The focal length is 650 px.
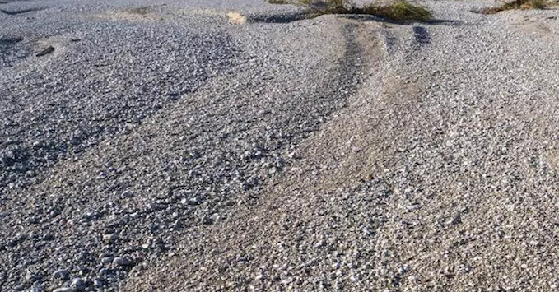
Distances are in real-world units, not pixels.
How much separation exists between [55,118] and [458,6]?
20.2 meters

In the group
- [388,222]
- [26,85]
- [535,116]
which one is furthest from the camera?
[26,85]

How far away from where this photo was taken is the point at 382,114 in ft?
28.1

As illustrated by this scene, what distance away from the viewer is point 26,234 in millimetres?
5208

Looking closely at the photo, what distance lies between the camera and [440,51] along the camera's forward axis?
1372 cm

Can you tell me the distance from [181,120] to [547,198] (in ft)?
15.5

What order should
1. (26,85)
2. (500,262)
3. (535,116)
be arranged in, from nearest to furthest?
(500,262) < (535,116) < (26,85)

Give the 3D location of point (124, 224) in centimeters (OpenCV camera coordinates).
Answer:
(-120, 62, 533)

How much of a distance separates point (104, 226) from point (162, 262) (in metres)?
0.84

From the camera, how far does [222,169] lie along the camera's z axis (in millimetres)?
6591

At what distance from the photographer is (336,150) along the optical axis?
7.15 metres

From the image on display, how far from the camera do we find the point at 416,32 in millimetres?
16683

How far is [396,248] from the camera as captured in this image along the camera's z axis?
15.5ft

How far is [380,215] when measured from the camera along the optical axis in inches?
210

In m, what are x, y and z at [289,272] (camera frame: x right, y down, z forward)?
(0.07, 0.87, 4.45)

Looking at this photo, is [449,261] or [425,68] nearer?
[449,261]

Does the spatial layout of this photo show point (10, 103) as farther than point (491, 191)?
Yes

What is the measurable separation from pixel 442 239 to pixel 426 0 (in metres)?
26.7

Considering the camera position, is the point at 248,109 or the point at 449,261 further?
the point at 248,109

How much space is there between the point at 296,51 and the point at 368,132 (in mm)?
6263

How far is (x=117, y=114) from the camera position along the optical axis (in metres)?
8.74

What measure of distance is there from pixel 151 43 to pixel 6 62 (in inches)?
111

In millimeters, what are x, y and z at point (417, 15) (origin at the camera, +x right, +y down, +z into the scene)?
(4230, -3998, 19844)
